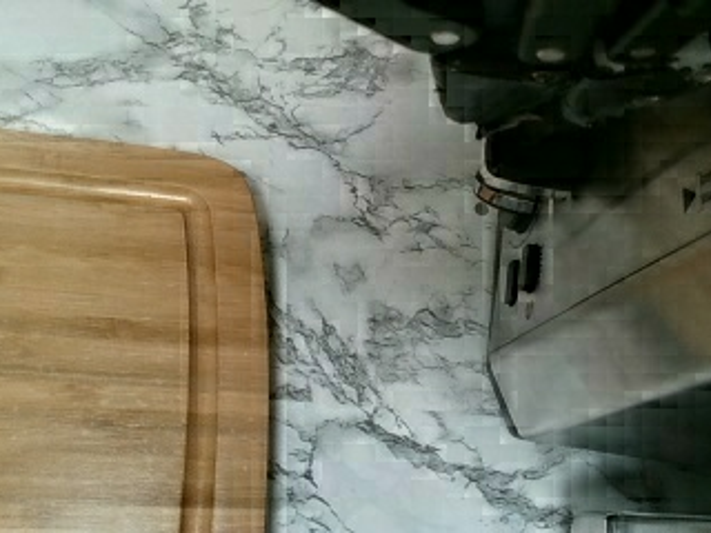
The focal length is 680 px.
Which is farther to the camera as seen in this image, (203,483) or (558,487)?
(558,487)

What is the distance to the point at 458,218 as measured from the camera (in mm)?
284

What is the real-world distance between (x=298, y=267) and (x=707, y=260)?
165 millimetres

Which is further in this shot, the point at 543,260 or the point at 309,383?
the point at 309,383

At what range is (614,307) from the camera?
161 mm

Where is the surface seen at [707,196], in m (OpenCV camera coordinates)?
(0.069, -0.014, 0.130)

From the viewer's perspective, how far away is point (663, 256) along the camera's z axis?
0.143 metres

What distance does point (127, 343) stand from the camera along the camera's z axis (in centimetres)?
23.3

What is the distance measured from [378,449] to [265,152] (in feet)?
0.413

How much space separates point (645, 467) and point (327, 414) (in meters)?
0.124

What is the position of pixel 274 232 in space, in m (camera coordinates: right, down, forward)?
(-0.032, -0.014, 0.272)

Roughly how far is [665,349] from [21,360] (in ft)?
0.631

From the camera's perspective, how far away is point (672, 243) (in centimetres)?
13.9

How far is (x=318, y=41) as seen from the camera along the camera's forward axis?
0.989 ft

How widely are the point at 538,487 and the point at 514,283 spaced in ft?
0.274

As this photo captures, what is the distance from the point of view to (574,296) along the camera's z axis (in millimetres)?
181

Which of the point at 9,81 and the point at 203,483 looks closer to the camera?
the point at 203,483

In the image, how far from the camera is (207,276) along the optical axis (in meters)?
0.245

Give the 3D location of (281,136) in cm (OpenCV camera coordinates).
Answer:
(-3.1, -5.4, 28.4)

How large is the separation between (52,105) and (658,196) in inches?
9.07

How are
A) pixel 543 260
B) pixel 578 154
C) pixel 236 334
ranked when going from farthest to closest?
pixel 236 334
pixel 543 260
pixel 578 154

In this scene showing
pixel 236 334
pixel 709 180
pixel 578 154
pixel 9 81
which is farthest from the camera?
pixel 9 81

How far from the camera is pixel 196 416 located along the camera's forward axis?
23.0cm
